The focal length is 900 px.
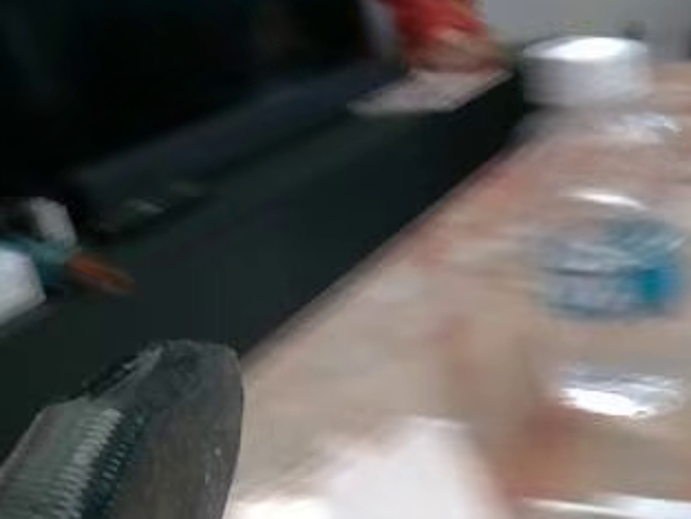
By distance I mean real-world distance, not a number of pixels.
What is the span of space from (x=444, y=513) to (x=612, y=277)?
0.349 feet

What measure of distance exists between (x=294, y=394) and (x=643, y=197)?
193 millimetres

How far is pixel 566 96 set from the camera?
31.3 cm

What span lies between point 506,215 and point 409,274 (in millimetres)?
93

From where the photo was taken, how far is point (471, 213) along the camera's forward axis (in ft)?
1.963

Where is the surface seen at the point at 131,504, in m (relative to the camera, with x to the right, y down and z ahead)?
(-0.016, 0.019, 0.070)

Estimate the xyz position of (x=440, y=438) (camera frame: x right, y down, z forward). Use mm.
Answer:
(32, 61, 301)

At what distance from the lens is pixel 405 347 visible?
0.445 metres

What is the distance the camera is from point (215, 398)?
0.094m

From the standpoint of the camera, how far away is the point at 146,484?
0.241 ft

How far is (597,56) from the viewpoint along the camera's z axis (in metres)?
0.306

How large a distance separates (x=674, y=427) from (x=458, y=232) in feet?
0.852

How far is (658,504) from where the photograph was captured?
11.45 inches

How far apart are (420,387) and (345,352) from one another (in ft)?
0.205

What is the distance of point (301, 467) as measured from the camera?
0.368m

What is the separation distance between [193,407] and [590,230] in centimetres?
25.5

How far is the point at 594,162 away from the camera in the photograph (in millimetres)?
312

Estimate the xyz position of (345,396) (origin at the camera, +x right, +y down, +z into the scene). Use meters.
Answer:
(0.000, 0.064, 0.415)
